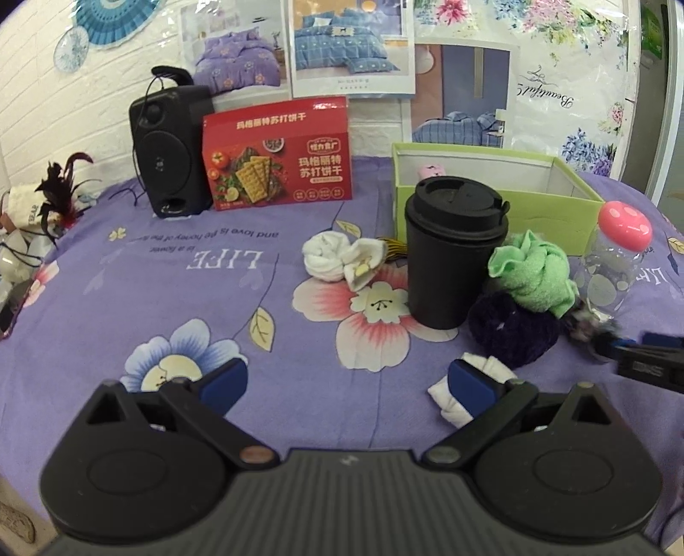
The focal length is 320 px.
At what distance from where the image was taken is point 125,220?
1.576ft

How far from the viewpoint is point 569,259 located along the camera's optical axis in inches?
14.17

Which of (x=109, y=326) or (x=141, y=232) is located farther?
(x=141, y=232)

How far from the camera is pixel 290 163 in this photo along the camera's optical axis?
1.450 ft

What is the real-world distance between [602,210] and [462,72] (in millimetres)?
343

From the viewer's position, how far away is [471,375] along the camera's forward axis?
11.5cm

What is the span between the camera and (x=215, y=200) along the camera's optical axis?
0.48m

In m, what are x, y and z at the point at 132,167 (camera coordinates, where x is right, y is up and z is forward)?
(-0.486, 0.258, 0.547)

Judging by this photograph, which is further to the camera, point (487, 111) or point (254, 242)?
point (487, 111)

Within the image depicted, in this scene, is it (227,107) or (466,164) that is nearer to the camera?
(466,164)

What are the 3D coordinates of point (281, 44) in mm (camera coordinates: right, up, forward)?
(-119, 406, 417)

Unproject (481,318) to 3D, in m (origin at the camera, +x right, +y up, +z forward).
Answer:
(0.105, -0.028, 0.244)

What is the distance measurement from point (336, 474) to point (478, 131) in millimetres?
591

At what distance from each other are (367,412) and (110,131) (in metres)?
0.75

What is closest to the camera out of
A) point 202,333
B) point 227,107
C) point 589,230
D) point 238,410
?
point 238,410

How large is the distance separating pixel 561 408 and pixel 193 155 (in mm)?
522

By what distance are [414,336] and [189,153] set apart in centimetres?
42.0

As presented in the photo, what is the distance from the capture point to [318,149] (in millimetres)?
430

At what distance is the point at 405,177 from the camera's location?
1.532ft

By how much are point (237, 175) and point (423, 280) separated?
1.137ft

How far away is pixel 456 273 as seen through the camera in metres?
0.24

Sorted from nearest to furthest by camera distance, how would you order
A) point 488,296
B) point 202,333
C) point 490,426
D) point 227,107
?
point 490,426 < point 488,296 < point 202,333 < point 227,107

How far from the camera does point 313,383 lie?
0.24 metres
